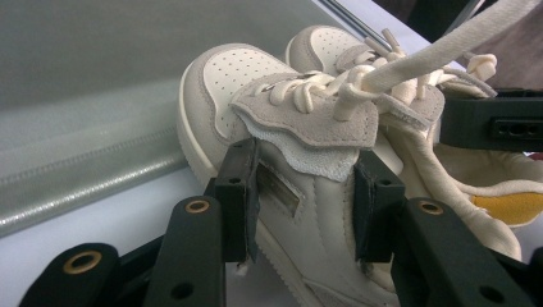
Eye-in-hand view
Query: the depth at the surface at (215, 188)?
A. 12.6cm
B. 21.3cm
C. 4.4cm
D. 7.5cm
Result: D
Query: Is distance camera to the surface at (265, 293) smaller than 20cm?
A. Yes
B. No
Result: A
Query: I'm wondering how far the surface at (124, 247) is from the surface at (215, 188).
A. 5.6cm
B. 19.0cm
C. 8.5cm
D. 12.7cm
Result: C
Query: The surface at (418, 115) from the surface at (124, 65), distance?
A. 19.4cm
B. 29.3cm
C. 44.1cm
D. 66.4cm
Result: A
